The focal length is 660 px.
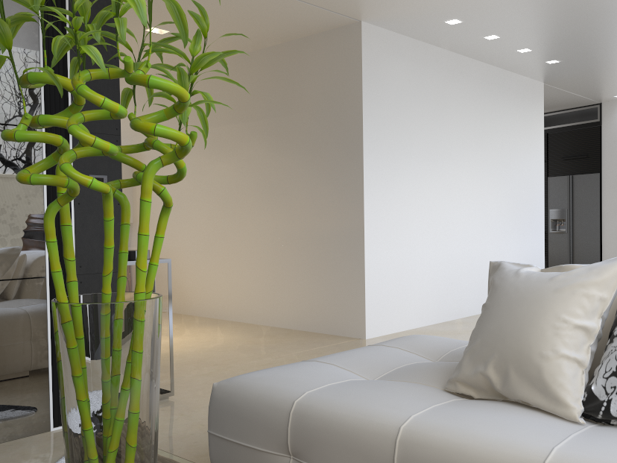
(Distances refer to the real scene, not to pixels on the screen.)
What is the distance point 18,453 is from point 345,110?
4.08m

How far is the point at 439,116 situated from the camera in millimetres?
6930

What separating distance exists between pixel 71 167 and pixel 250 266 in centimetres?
611

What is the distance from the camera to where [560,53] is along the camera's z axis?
7201mm

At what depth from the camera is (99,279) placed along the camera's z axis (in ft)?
12.2

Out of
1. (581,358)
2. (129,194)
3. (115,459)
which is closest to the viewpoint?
(115,459)

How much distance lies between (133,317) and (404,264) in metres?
5.42

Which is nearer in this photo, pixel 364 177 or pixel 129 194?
pixel 364 177

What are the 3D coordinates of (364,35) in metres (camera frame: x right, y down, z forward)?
(0.51, -1.79, 6.04)

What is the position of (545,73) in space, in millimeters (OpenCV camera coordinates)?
(2966, -1974, 8189)

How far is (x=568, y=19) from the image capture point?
5.98 metres

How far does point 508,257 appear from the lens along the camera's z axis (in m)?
8.04

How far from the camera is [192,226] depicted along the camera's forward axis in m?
7.86

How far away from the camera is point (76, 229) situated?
11.9 ft

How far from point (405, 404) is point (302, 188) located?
4.56m

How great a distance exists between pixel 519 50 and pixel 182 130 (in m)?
3.94

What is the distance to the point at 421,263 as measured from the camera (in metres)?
6.69

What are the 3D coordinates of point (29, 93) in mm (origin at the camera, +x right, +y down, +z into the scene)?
(-1427, -705, 3452)

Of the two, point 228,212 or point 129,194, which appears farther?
point 129,194

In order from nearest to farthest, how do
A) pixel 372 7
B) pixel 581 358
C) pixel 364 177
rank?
1. pixel 581 358
2. pixel 372 7
3. pixel 364 177

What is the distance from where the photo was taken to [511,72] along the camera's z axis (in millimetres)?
8087

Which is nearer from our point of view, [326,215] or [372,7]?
[372,7]

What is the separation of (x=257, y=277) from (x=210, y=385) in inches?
106
